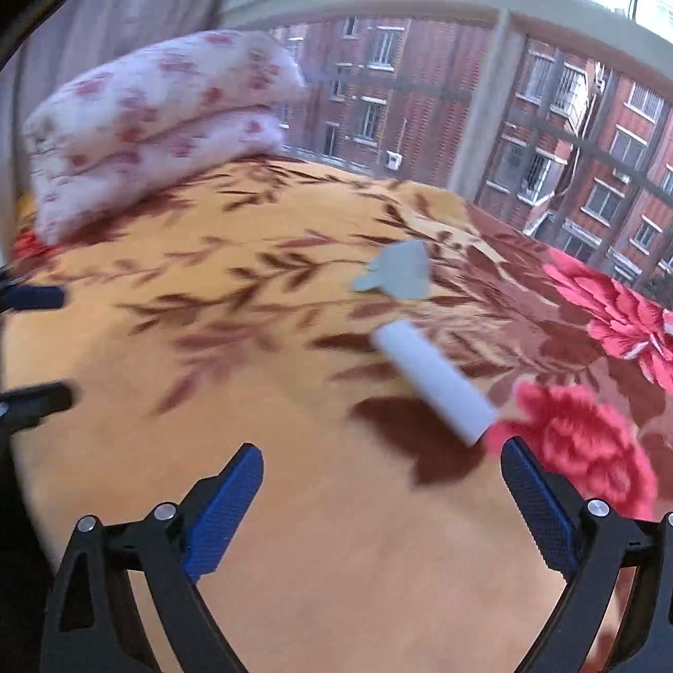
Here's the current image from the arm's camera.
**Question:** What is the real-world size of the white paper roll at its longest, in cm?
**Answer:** 11.8cm.

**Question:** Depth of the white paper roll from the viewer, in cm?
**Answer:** 23.1cm.

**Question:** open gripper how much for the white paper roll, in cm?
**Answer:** 3.4cm.

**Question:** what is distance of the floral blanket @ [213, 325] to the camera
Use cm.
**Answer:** 26.0cm.

